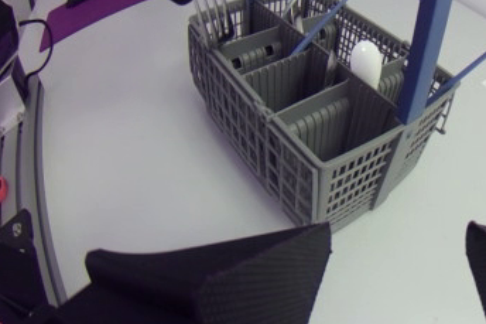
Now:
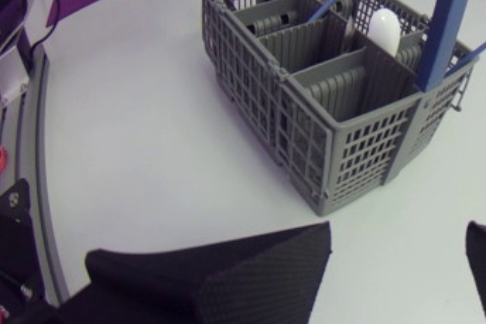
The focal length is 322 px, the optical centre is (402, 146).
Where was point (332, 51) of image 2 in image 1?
[317, 82]
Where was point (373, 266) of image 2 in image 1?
[365, 288]
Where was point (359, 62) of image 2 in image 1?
[343, 94]
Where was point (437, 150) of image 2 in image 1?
[424, 171]
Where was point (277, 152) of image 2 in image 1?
[268, 184]
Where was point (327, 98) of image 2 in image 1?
[313, 132]
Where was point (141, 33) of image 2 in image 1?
[132, 61]
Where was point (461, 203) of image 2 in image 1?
[449, 222]
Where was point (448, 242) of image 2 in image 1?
[437, 262]
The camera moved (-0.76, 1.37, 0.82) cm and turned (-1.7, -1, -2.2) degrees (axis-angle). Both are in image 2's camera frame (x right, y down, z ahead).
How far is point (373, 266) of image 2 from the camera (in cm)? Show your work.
Match in image 1: (365, 288)
Lens distortion: too large to triangulate
Depth ≈ 24.2 cm
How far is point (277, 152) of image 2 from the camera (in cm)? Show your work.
Match in image 1: (268, 184)
Lens distortion: too large to triangulate
Depth ≈ 24.1 cm
